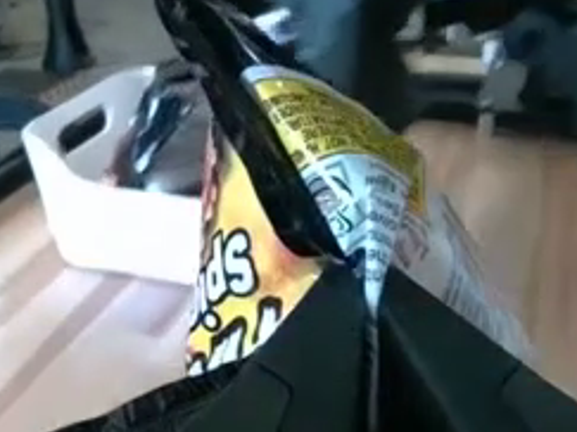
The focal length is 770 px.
Of the packet at (307, 153) and the point at (103, 112), the one sitting further away is the point at (103, 112).
The point at (27, 233) lies at roughly 503 millimetres from the camera.
The point at (354, 229) has a depth from the camera of 111 millimetres.
In camera coordinates, the point at (549, 233) has a depth of 480 millimetres.
The distance from the camera to the point at (10, 283) is 451 millimetres.
From the packet at (307, 153) to the point at (27, 233) it is 420 millimetres.
Going straight from the point at (371, 214) to the point at (62, 29) covers 3901 millimetres.
